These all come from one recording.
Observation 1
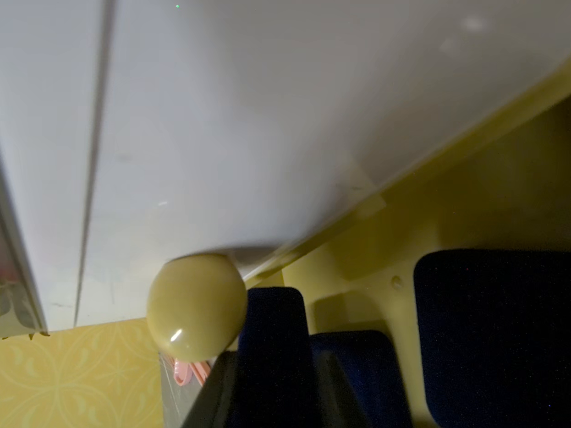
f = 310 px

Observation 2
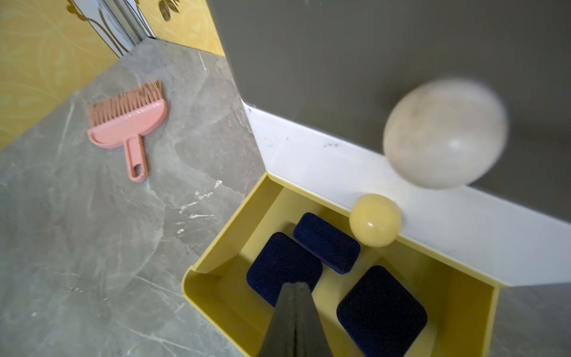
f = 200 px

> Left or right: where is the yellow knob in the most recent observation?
Right
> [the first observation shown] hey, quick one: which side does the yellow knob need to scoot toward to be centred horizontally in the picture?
Right
